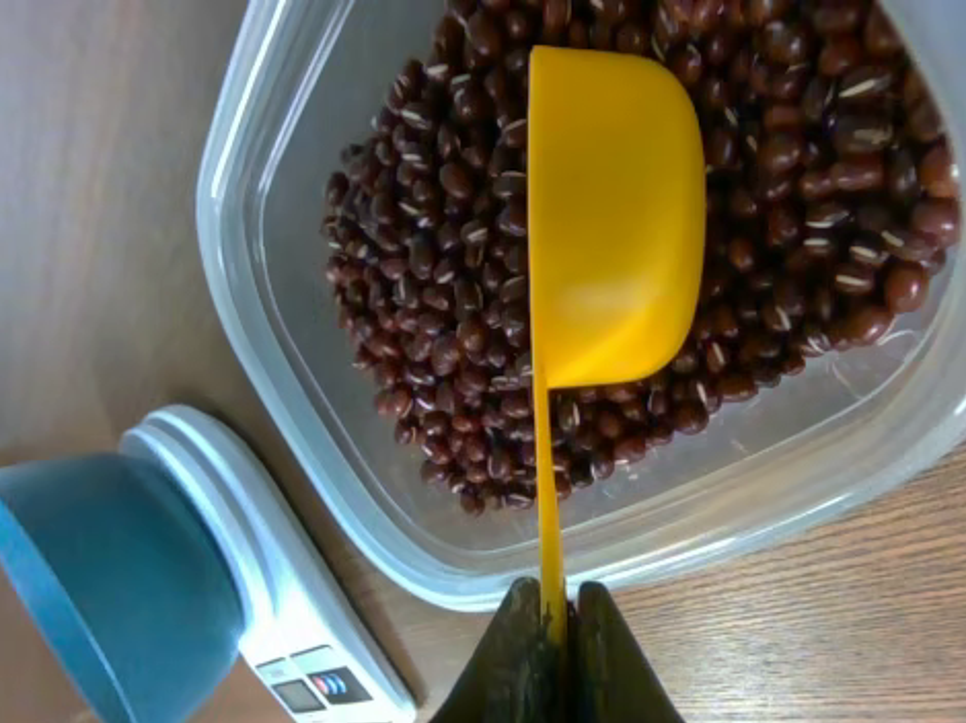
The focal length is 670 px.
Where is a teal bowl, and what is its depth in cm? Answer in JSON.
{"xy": [97, 535], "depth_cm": 29.9}
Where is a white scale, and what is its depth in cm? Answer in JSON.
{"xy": [309, 645], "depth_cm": 36.1}
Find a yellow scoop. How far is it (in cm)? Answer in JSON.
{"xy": [613, 212], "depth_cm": 10.4}
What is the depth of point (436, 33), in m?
0.129
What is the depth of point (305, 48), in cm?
12.0
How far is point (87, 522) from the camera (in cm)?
30.0
